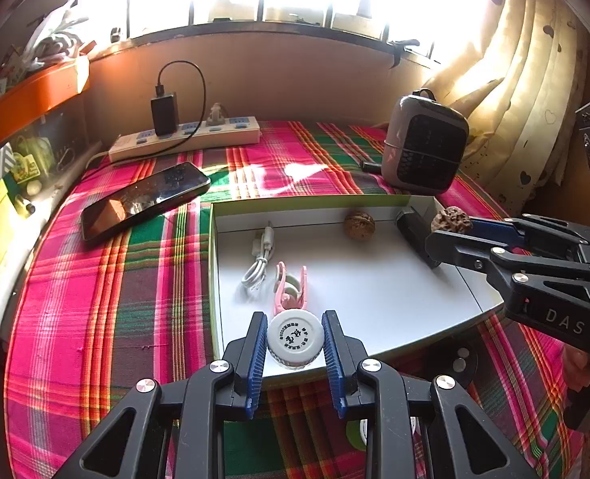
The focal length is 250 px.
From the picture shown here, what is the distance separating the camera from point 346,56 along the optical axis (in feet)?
1.365

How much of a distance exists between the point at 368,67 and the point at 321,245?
46.6 centimetres

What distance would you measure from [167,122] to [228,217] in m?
0.246

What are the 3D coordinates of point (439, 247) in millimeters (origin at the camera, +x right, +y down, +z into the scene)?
(84, 4, 127)

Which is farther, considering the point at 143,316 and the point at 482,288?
the point at 482,288

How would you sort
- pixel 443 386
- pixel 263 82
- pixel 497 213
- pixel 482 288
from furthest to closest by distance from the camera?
1. pixel 263 82
2. pixel 497 213
3. pixel 482 288
4. pixel 443 386

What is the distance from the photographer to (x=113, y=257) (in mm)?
188

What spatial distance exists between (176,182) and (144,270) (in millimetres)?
122

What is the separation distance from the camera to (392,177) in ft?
0.999

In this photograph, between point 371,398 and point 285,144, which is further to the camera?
point 285,144

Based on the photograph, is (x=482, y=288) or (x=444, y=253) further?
(x=482, y=288)

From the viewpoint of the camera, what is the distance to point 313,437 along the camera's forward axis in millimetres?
114

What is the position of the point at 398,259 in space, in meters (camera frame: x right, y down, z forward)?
(0.099, 0.019, 0.222)

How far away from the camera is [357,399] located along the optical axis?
6.3 centimetres

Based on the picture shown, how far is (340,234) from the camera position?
0.775 feet

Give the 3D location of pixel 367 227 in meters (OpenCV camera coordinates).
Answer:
(0.066, -0.012, 0.219)

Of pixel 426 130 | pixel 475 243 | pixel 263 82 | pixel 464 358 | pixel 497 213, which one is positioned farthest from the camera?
pixel 263 82

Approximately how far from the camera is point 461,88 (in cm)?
40.0

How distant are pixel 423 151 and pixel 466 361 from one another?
248 millimetres

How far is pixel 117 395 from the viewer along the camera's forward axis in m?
0.109

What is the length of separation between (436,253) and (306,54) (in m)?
0.482

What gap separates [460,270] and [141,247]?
0.320 m

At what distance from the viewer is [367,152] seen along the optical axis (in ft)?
1.330
